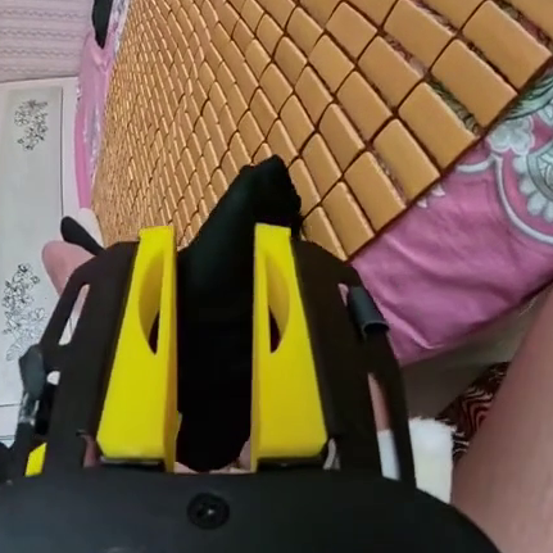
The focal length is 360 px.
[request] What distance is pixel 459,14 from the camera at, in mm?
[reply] 141
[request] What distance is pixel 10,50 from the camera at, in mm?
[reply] 1564
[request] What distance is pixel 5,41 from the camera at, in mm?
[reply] 1494
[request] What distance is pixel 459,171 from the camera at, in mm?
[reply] 169
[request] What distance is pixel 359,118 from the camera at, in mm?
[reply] 210
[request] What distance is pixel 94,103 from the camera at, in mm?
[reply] 1337
